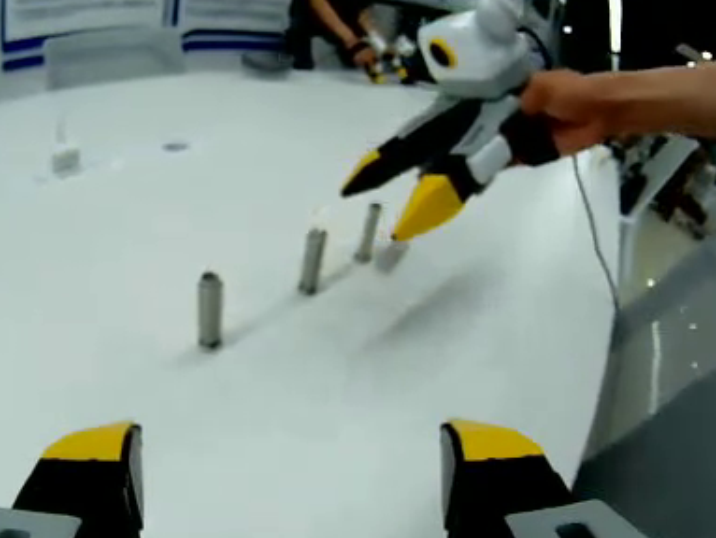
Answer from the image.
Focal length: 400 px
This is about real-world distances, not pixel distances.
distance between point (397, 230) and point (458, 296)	16.0 centimetres
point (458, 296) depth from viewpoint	36.4 centimetres
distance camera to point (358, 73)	155.0 centimetres
